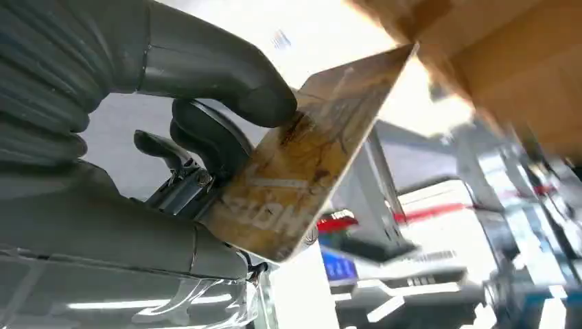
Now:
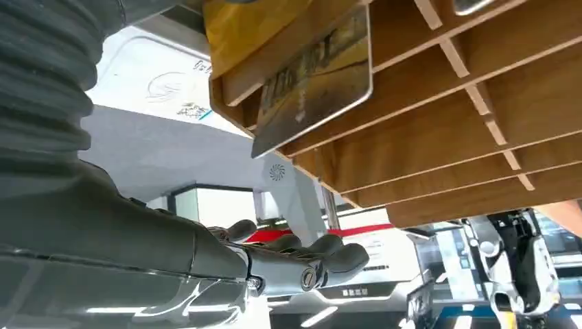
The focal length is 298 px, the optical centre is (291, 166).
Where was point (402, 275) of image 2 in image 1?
[472, 261]
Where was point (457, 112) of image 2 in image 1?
out of view
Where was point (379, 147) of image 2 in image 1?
[545, 30]
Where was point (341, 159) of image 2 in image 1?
[479, 66]
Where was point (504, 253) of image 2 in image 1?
out of view
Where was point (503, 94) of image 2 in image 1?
out of view
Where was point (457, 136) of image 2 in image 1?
out of view
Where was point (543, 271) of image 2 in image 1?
out of view
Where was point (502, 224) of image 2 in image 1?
out of view
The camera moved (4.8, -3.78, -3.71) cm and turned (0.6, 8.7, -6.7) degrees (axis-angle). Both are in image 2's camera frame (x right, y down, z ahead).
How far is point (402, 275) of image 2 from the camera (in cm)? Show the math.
In image 1: (472, 261)
Lens distortion: small
With the camera's turn undone = (472, 261) rotated by (-0.6, -8.7, 6.7) degrees = (404, 274)
Disparity in x = 404 - 402 = 2 px, too small to triangulate
Depth by eye: about 610.9 cm
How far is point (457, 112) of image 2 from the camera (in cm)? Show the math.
In image 1: out of view, so can't triangulate
Depth by eye: about 16.6 cm
